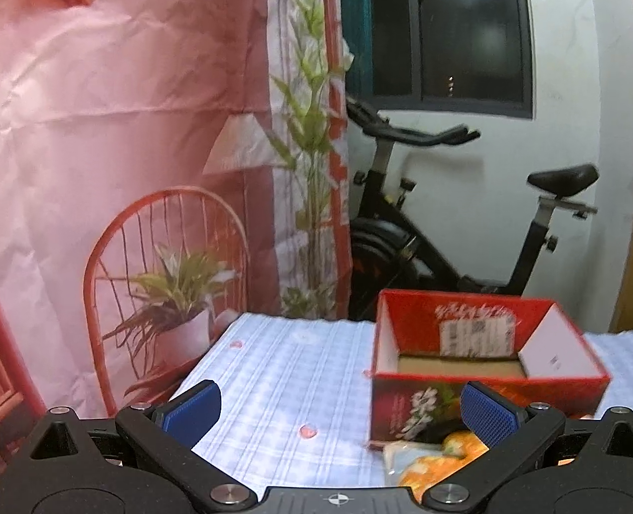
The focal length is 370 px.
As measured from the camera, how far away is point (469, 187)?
4.530 feet

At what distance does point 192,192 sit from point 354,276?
33.74 inches

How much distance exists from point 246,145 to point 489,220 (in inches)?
40.72

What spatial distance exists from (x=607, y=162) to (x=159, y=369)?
148.1 cm

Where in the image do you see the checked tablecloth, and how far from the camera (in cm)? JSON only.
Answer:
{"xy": [287, 382], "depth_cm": 57.9}

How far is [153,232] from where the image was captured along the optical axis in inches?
23.41

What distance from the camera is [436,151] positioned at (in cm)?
141.2

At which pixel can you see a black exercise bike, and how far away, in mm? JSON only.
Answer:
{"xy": [424, 252], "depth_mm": 1272}

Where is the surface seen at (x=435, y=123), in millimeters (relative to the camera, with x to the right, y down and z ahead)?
(471, -550, 1389)

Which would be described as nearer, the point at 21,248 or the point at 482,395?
the point at 482,395

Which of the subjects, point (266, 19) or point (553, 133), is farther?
point (553, 133)

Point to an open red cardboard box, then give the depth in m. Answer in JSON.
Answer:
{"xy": [487, 362], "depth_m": 0.577}

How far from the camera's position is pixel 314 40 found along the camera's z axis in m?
0.928

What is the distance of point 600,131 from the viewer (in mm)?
1047

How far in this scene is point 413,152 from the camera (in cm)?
146.1

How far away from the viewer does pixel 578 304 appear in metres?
1.252

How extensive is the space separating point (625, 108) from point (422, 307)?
3.231 ft

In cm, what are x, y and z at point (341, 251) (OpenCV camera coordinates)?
(8.0, -1.9, 122.4)

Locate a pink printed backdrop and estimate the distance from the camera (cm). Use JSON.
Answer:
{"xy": [97, 157], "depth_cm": 47.7}

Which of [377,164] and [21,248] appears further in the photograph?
[377,164]

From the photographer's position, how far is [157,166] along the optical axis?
0.581 metres
